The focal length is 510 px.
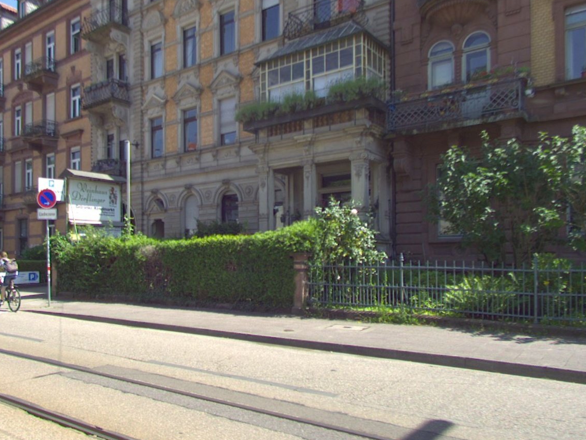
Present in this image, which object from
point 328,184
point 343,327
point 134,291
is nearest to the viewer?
point 343,327

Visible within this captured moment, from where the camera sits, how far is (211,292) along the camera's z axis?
13.9 meters

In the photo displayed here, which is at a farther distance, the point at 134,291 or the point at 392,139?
the point at 392,139

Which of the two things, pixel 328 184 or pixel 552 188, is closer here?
pixel 552 188

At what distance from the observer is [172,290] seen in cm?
1469

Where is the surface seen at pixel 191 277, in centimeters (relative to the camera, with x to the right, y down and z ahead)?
(-285, 159, 1425)

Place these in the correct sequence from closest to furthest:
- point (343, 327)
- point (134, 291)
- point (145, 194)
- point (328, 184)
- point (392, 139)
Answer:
point (343, 327) → point (134, 291) → point (392, 139) → point (328, 184) → point (145, 194)

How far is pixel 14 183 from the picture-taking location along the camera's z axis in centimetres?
3110

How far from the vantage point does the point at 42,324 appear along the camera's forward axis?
10.6m

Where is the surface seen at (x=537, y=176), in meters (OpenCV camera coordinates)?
(5.25, -0.90, 12.38)

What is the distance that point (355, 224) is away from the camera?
1211cm

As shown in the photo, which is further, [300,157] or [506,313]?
[300,157]

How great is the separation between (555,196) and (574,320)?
3.32 metres

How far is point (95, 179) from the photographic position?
1945 cm

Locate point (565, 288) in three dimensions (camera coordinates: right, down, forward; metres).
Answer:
(4.95, 1.26, 10.39)

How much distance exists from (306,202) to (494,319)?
1014cm

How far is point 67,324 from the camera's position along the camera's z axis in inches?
429

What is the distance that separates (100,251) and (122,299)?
76.1 inches

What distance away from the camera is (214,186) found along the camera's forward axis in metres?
21.9

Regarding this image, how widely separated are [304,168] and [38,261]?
574 inches

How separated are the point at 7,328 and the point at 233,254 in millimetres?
5838

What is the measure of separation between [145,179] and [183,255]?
10911 millimetres

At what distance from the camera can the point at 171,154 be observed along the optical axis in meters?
23.1
